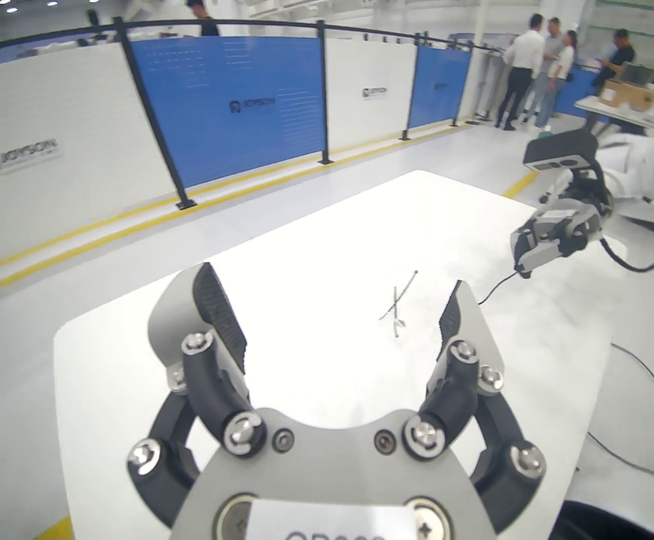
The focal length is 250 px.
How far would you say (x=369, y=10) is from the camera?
375.6 centimetres

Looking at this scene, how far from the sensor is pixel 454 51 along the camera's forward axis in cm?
309.0

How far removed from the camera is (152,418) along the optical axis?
0.889 feet

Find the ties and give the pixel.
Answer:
(395,304)

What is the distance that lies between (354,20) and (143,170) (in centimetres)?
441.8

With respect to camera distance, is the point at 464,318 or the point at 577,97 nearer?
the point at 464,318

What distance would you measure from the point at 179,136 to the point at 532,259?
6.818 feet

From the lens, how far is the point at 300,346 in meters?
0.342

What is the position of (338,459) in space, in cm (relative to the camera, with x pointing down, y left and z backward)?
(4.2, -0.1, -5.3)

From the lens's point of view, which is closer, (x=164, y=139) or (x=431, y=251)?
(x=431, y=251)

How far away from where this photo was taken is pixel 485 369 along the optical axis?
0.081 metres

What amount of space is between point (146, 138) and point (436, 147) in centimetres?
308.0

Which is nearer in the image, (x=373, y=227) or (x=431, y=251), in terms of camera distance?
(x=431, y=251)

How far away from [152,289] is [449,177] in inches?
102.33

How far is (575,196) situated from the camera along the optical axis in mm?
307

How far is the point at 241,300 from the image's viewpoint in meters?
0.411

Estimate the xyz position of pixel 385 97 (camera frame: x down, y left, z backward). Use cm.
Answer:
(-199.4, -61.3, -276.1)

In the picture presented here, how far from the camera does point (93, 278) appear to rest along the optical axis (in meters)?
1.333
